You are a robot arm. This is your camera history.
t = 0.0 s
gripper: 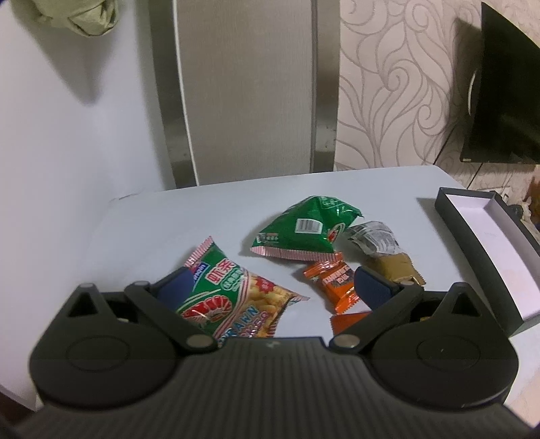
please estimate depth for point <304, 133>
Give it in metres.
0.54 meters
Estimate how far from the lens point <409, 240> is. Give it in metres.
0.34 meters
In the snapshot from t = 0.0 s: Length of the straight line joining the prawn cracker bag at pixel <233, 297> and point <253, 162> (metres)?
0.39 meters
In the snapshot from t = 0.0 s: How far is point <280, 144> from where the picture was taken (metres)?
0.55 meters
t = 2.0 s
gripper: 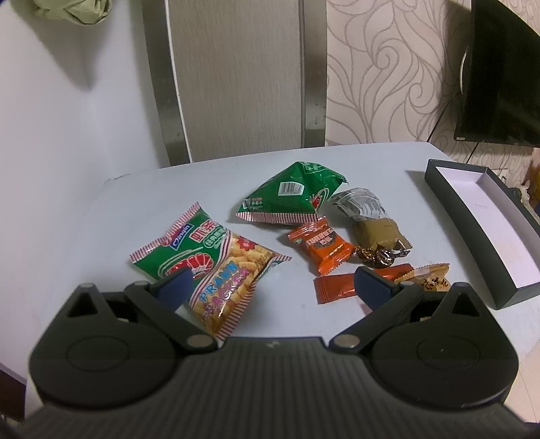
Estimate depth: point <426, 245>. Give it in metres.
0.29 meters
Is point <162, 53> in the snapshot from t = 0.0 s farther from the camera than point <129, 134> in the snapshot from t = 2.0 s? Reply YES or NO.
NO
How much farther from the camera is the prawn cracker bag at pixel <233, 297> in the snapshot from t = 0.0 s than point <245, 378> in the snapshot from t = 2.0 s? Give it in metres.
0.17 meters
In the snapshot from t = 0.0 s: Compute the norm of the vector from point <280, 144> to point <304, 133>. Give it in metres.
0.06 meters
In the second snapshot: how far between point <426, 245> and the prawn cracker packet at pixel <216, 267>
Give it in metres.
0.26 meters
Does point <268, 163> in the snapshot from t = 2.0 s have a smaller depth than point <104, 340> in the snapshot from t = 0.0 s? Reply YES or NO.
NO
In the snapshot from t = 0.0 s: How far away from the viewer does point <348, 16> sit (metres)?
0.43 meters
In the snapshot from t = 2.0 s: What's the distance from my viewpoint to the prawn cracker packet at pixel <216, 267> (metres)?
0.23 meters
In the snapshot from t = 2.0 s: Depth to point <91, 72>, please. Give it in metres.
0.42 meters
